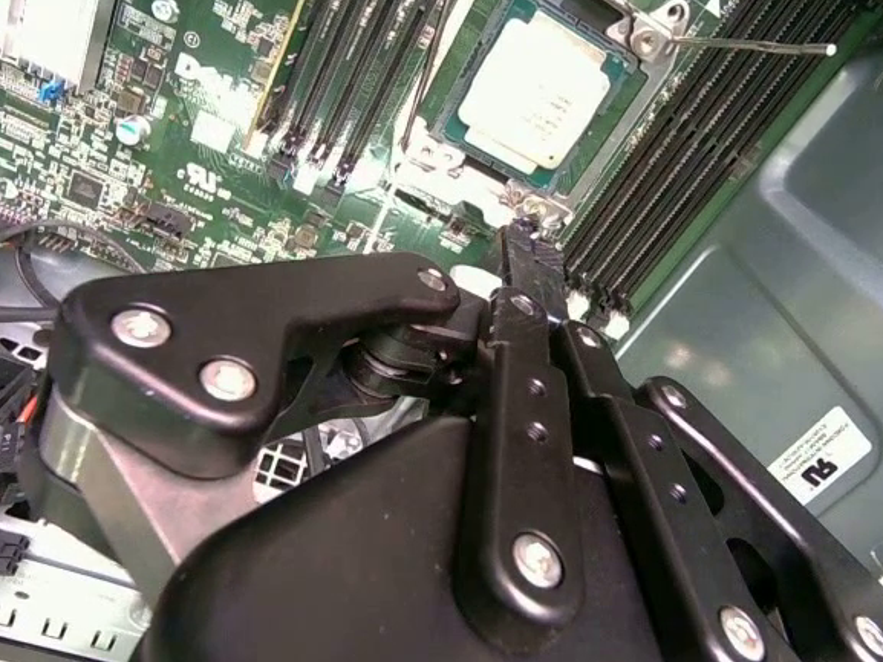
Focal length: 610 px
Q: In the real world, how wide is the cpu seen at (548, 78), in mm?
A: Approximately 43 mm
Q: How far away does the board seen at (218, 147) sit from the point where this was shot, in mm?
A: Approximately 222 mm
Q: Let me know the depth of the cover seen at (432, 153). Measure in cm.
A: Approximately 21.9 cm
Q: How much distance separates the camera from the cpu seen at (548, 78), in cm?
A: Approximately 20.5 cm
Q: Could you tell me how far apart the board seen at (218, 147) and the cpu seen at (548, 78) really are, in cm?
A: Approximately 12.2 cm
